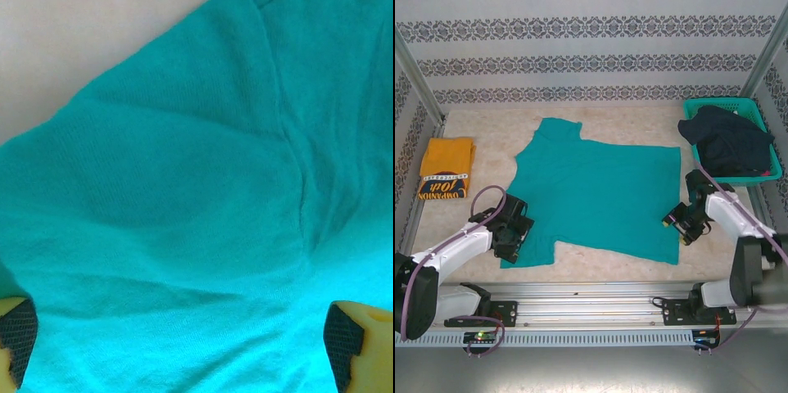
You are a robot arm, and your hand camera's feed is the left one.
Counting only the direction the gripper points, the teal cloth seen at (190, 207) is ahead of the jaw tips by 11mm.
